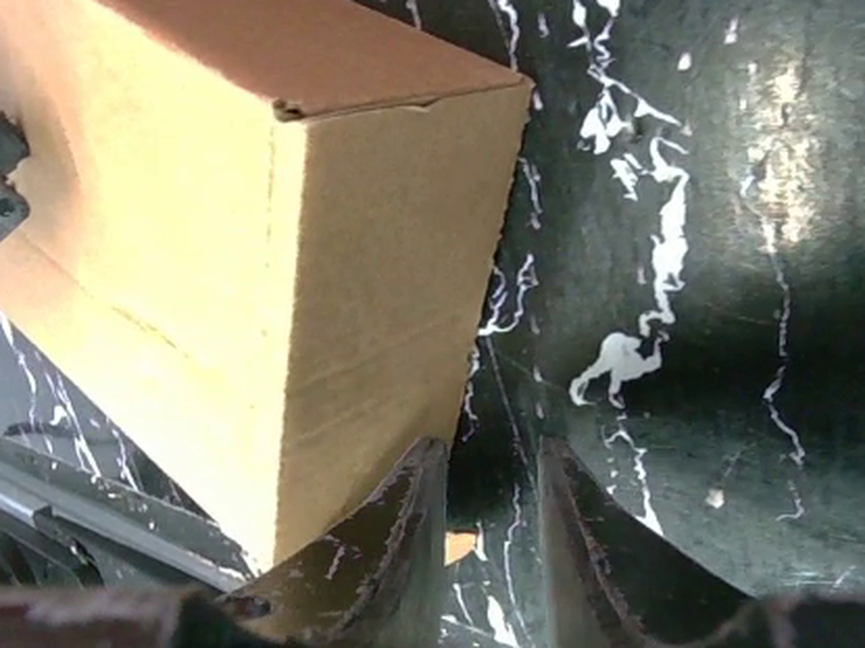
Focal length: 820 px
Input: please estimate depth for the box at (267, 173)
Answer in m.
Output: approximately 0.110 meters
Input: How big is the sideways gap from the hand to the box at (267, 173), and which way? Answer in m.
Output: 0.030 meters left
